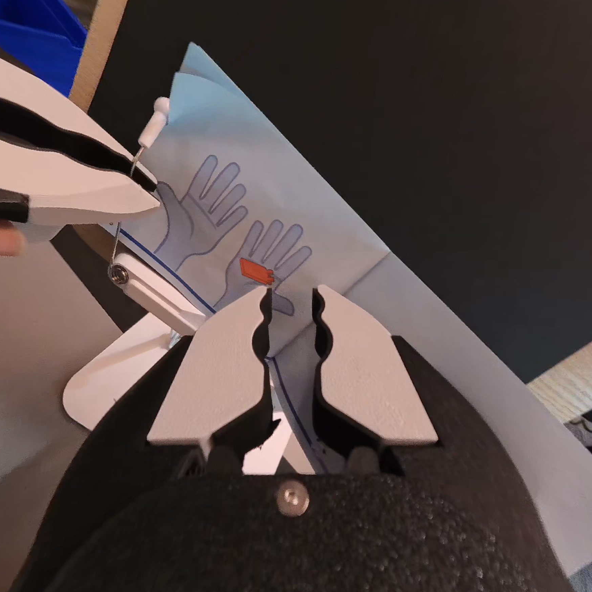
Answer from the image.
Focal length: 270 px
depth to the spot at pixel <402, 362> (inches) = 3
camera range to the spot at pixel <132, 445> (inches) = 2
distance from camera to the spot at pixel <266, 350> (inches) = 4
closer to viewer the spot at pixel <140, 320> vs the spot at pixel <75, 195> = spot at pixel <75, 195>
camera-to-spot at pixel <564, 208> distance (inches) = 5
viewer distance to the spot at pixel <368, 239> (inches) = 5
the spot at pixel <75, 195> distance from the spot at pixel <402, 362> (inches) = 5
